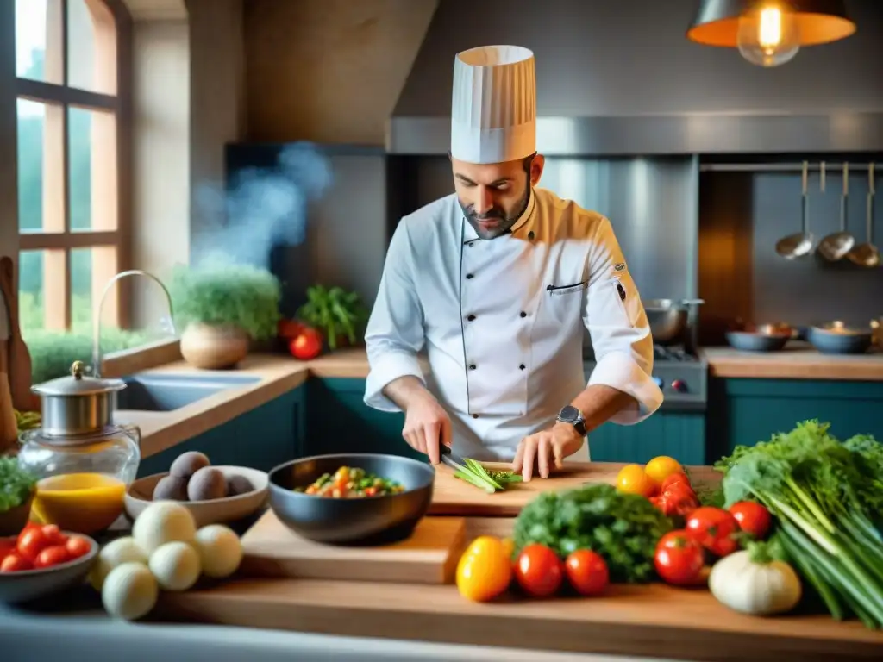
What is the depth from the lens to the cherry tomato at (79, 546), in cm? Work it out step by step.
Opposite edges: (65, 546), (91, 546)
Real span across the view ≈ 3.7 cm
Span in the image = 91 - 65 = 26 px
Focal length ≈ 1030 px
Distance from the camera = focal length * real span / span in the image = 1030 * 3.7 / 26 = 146.6 cm
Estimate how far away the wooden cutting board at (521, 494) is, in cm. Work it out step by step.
Opposite edges: (434, 485), (615, 481)
Real span across the view ≈ 33.3 cm
Span in the image = sqrt((615 - 434)^2 + (485 - 481)^2) = 181 px
Distance from the camera = focal length * real span / span in the image = 1030 * 33.3 / 181 = 189.5 cm
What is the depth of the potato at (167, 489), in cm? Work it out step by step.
Opposite edges: (153, 490), (187, 490)
Real span across the view ≈ 5.6 cm
Span in the image = 187 - 153 = 34 px
Distance from the camera = focal length * real span / span in the image = 1030 * 5.6 / 34 = 169.6 cm
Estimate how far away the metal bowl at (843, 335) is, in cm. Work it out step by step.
Opposite edges: (807, 337), (871, 337)
Real span across the view ≈ 24.9 cm
Span in the image = 871 - 807 = 64 px
Distance from the camera = focal length * real span / span in the image = 1030 * 24.9 / 64 = 400.7 cm
